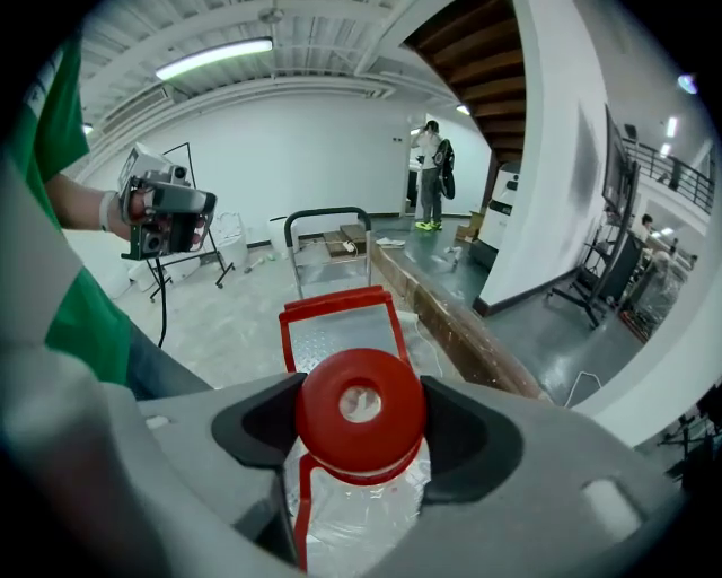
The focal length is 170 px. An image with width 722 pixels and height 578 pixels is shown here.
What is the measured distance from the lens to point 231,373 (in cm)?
94.9

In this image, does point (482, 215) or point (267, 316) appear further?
point (482, 215)

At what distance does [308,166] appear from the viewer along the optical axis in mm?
2342

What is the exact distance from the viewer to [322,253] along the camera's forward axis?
2.513 m

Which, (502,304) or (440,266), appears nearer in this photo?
(502,304)

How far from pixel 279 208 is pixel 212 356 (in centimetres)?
250.5

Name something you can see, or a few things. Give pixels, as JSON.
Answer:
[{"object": "red cap", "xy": [361, 409]}]

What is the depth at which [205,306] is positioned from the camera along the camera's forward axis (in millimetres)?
1495

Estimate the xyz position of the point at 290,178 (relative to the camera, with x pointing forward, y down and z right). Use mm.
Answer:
(2377, -1859, -1164)

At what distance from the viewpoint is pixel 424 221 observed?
259.8 centimetres

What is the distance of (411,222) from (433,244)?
3.588 feet

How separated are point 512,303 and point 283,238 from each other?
2.810m

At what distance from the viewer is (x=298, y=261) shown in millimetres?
2334

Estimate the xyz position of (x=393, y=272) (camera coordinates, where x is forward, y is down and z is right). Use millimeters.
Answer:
(1695, -202, 314)

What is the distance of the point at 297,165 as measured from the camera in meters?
2.284

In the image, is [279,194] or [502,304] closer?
[502,304]

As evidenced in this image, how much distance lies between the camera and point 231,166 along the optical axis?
1.957 m

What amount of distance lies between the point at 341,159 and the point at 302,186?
783 mm
